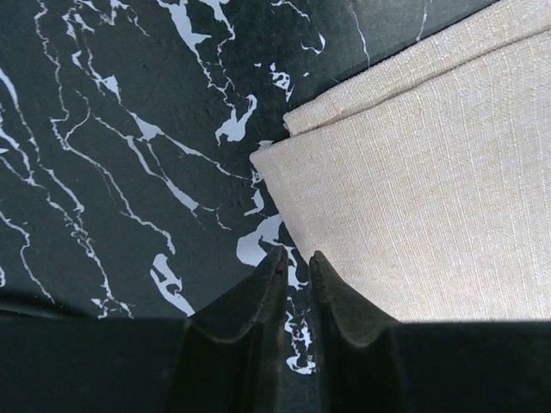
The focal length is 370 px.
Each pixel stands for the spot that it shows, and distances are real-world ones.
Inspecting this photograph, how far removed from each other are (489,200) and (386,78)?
0.070 meters

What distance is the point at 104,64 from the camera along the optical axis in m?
0.140

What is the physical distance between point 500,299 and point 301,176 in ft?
0.389

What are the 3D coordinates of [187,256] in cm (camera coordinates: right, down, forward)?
(-4.1, 2.4, 17.8)

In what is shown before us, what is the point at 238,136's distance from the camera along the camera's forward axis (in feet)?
0.487

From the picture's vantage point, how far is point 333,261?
0.565ft

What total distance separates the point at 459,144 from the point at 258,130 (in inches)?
3.12

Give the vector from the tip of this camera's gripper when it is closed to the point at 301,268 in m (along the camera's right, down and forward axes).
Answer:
(0.004, 0.011, 0.028)

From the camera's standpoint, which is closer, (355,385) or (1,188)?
(355,385)

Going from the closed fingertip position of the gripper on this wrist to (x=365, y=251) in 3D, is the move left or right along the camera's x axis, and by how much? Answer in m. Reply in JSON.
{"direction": "right", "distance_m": 0.033}

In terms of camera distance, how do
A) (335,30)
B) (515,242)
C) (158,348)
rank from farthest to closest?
(515,242) → (335,30) → (158,348)

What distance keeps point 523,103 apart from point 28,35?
0.181 meters

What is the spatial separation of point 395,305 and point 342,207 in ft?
0.204

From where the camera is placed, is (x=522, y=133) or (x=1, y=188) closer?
(x=522, y=133)

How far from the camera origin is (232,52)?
0.439 ft

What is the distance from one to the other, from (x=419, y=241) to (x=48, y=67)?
0.538 feet

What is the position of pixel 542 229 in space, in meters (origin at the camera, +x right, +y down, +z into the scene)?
(0.119, 0.010, 0.156)

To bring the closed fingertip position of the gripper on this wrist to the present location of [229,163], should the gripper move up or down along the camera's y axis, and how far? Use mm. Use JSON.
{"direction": "up", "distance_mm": 36}

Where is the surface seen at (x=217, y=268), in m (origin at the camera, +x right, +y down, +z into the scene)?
(-0.027, 0.030, 0.181)

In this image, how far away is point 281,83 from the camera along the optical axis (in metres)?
0.137

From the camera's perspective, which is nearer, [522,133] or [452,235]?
[522,133]

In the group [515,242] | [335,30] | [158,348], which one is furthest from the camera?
[515,242]

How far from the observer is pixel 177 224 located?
0.558ft

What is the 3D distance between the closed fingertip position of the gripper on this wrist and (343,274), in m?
0.038

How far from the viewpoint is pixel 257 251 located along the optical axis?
17.4 centimetres

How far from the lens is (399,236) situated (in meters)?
0.163

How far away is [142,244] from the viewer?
0.580 ft
